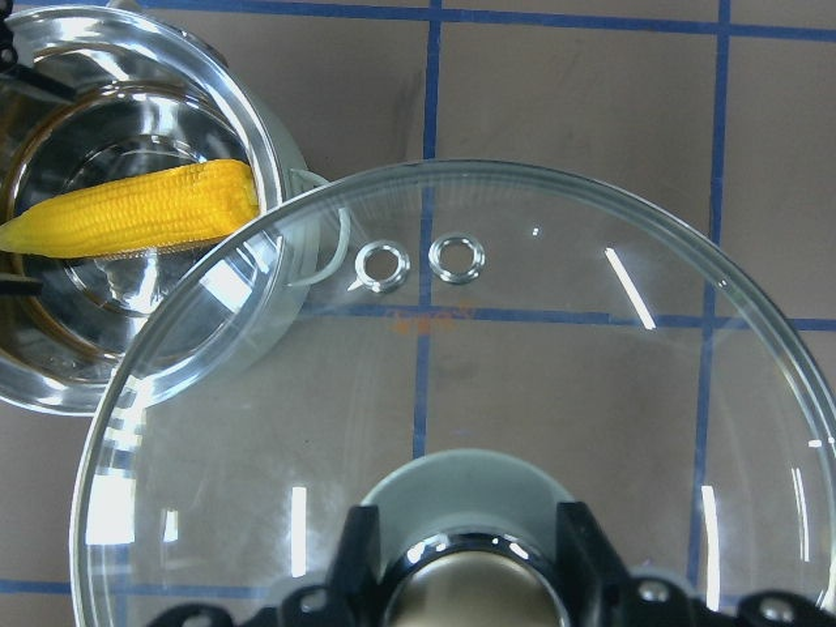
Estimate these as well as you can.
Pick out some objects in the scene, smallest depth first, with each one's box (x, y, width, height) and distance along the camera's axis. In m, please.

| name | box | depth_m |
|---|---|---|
| yellow corn cob | [0, 159, 259, 100] | 0.387 |
| silver metal pot | [0, 7, 310, 407] | 0.411 |

